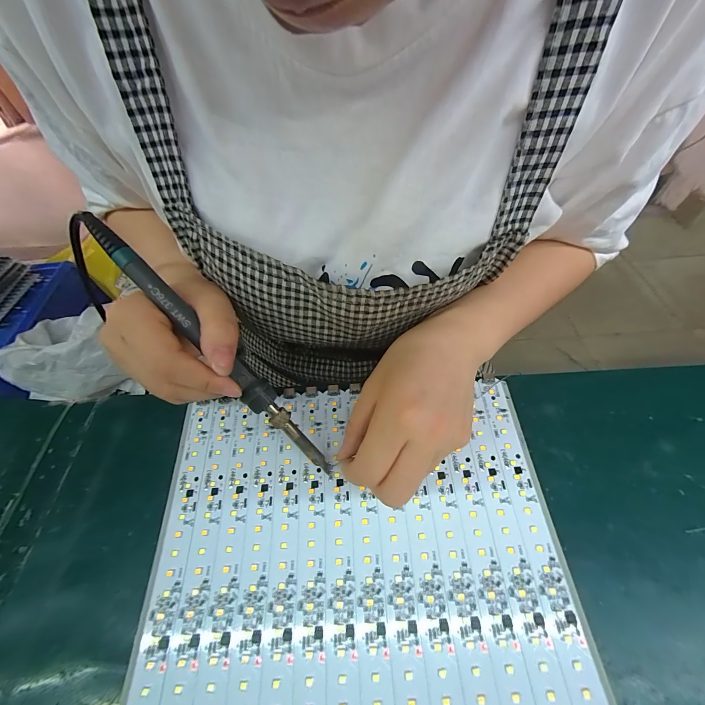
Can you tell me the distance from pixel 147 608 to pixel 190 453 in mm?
87

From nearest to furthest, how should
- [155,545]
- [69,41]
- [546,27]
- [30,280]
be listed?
[546,27] < [69,41] < [155,545] < [30,280]

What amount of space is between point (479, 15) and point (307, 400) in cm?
22.9

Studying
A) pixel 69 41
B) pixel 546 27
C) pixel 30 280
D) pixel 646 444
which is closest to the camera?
pixel 546 27

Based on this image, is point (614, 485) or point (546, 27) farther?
point (614, 485)

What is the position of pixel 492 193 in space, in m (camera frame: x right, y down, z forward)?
(0.077, -0.087, 0.163)

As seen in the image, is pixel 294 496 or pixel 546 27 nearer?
pixel 546 27

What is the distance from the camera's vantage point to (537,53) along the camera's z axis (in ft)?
0.425

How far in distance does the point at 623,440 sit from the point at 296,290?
0.838 feet

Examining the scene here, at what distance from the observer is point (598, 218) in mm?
221

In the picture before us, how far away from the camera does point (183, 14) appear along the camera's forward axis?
0.138 m

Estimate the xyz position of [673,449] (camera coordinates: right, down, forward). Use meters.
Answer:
(0.226, 0.068, 0.210)

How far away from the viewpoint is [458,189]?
161 millimetres

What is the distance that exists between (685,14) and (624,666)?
0.309 m

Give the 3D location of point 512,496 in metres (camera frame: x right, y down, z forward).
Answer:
(0.104, 0.094, 0.194)

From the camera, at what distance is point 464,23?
13.1cm

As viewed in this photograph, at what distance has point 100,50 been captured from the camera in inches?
6.05

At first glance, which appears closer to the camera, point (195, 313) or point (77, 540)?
point (195, 313)

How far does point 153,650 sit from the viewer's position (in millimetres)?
164

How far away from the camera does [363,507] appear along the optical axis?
0.642 feet

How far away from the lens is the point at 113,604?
178 millimetres

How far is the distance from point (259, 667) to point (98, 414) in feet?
0.713

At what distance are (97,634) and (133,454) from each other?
0.337 ft
